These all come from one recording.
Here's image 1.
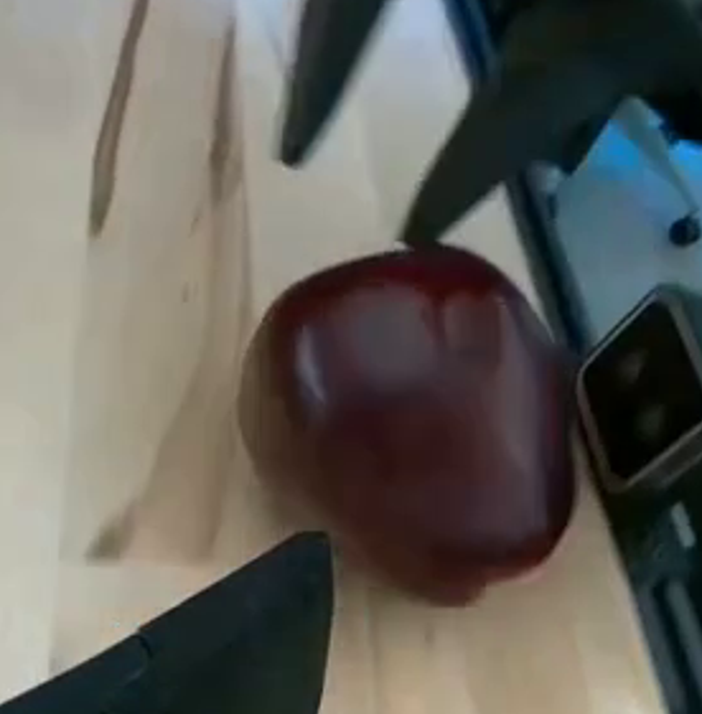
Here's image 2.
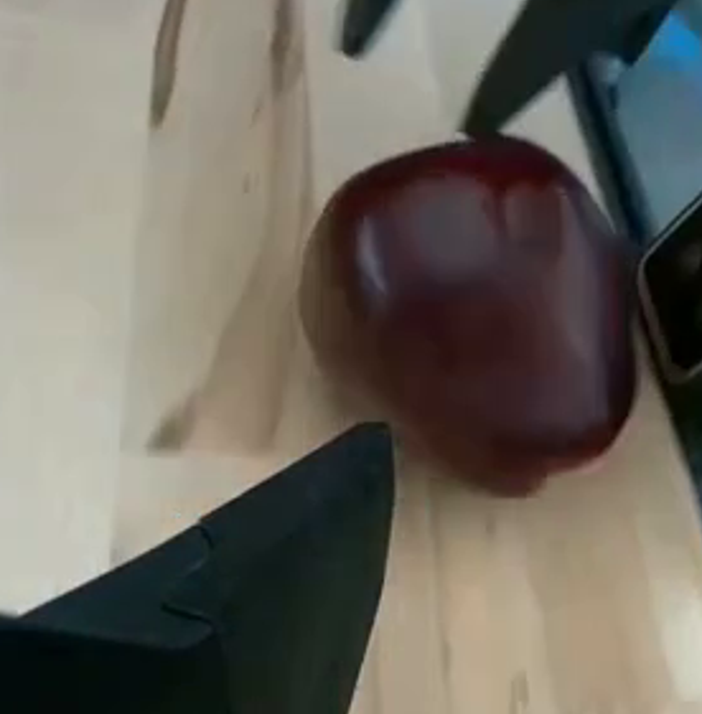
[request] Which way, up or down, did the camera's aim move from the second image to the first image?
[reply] up
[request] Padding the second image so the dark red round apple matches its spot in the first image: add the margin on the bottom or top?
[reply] top
